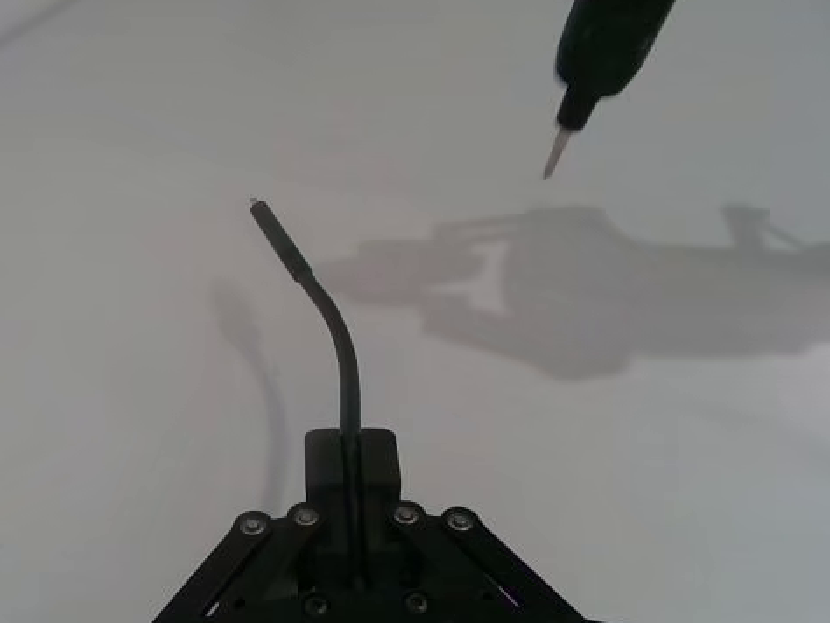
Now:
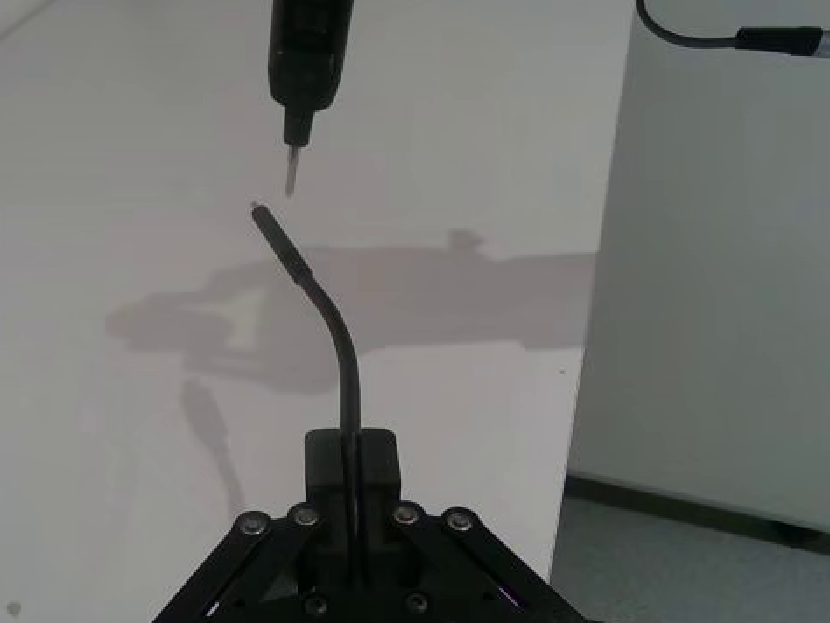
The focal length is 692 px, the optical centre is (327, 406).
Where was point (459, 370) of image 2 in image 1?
[727, 401]
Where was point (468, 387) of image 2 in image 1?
[744, 426]
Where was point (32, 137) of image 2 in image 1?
[158, 80]
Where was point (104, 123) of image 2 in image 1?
[241, 70]
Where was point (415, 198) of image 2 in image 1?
[635, 177]
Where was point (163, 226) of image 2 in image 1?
[317, 189]
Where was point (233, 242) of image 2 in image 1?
[406, 213]
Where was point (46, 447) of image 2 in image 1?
[175, 450]
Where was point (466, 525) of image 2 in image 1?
on the gripper
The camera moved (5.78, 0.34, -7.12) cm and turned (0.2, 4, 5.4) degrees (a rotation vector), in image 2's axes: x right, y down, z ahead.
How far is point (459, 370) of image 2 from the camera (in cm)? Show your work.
Same point in image 1: (727, 401)
Lens distortion: small
Corrected for the turn = (727, 401) rotated by (-0.2, -4, -5.4) degrees = (663, 370)
Parallax in x = 663 - 459 = 204 px
Pixels from centre = 663 - 327 = 336 px
Depth = (focal length * move right - pixels from centre * move ahead) / parallax = (692 * 5.78 - 336 * (-7.12)) / 204 = (3999.76 - (-2392.32)) / 204 = 6392.08 / 204 = 31.3 cm
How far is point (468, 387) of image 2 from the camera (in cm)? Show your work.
Same point in image 1: (744, 426)
Lens distortion: small
Corrected for the turn = (744, 426) rotated by (-0.2, -4, -5.4) degrees = (681, 392)
Parallax in x = 681 - 468 = 213 px
Pixels from centre = 681 - 327 = 354 px
Depth = (focal length * move right - pixels from centre * move ahead) / parallax = (692 * 5.78 - 354 * (-7.12)) / 213 = (3999.76 - (-2520.48)) / 213 = 6520.24 / 213 = 30.6 cm
